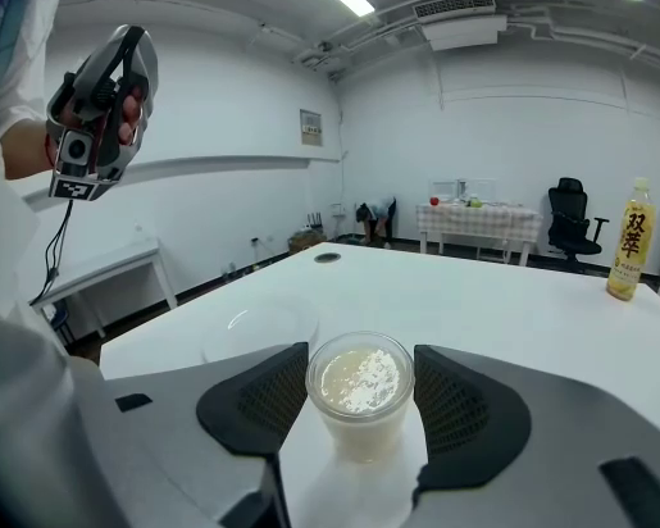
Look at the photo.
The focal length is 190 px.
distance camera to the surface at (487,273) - 0.30 meters.
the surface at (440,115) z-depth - 1.88 meters.
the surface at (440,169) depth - 2.18 meters.
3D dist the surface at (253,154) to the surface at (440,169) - 2.44 meters.
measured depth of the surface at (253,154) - 2.11 meters.
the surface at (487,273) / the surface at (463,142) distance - 2.60 meters.
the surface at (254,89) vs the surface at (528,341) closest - The surface at (528,341).
